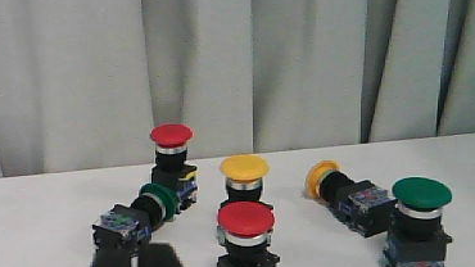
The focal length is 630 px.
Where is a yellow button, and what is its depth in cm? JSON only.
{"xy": [247, 167], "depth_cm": 48.5}
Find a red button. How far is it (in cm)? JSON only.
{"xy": [247, 218], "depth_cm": 41.8}
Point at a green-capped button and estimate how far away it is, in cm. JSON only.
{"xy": [419, 193], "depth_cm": 43.1}
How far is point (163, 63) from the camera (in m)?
0.652
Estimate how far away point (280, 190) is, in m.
0.599
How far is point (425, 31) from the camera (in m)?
0.633
